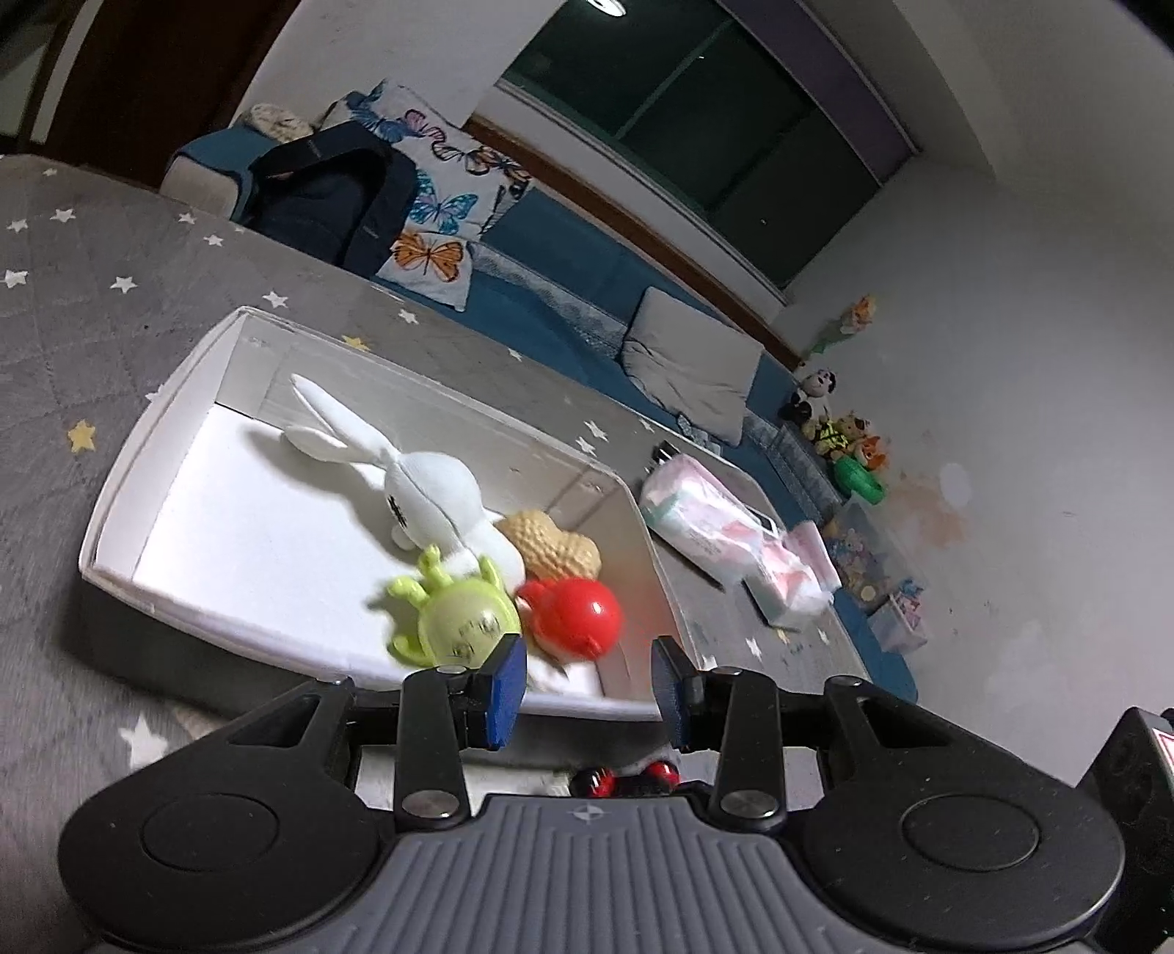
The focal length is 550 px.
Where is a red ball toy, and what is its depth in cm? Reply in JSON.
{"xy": [577, 617], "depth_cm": 27.1}
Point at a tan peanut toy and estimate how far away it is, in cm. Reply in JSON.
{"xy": [552, 555], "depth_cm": 32.8}
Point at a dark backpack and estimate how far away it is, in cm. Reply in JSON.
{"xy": [332, 194], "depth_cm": 94.7}
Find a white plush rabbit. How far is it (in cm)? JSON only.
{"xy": [434, 494], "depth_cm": 27.2}
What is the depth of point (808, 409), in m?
2.391
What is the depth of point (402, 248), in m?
1.263
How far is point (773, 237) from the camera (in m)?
2.646
